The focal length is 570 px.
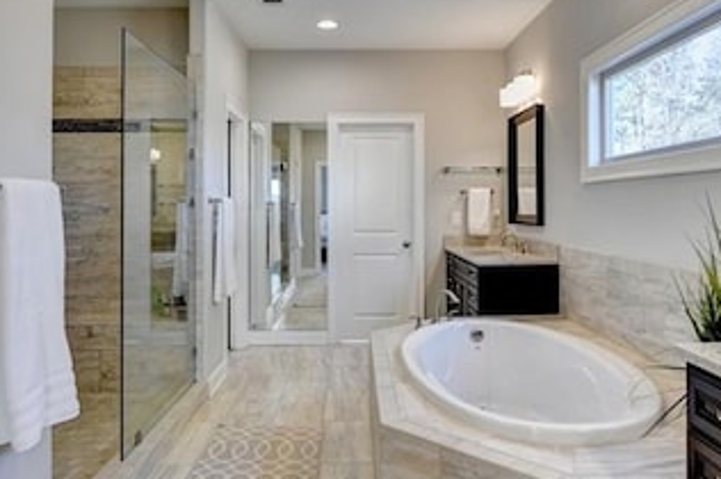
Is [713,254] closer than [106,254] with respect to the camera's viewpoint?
Yes

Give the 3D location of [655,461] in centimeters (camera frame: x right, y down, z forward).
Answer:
(85, 63, 163)

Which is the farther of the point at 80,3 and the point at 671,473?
the point at 80,3

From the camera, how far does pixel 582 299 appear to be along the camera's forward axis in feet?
10.8

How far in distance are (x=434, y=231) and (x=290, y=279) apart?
1875 mm

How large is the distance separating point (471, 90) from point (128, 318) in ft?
11.2

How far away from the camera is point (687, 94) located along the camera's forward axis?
2364 millimetres

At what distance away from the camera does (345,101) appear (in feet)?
16.5

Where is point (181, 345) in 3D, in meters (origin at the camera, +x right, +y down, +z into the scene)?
(-1.06, 0.63, 3.56)

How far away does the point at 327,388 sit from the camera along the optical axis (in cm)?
393

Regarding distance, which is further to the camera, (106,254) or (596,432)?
(106,254)

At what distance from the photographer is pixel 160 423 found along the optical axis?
3.21 metres

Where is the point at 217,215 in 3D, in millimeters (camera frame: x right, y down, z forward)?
(-975, -180, 4043)

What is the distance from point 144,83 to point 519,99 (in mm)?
2578

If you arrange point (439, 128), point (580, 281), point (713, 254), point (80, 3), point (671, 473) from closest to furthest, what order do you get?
point (671, 473) → point (713, 254) → point (580, 281) → point (80, 3) → point (439, 128)

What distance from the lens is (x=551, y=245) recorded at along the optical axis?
3.81 metres

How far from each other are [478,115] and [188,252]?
2.78 m

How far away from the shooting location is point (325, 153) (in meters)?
5.80

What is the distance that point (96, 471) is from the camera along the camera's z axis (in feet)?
9.07

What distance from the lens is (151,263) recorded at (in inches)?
128

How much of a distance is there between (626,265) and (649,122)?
28.2 inches

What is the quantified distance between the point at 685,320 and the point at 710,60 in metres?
1.06

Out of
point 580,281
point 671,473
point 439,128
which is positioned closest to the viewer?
point 671,473
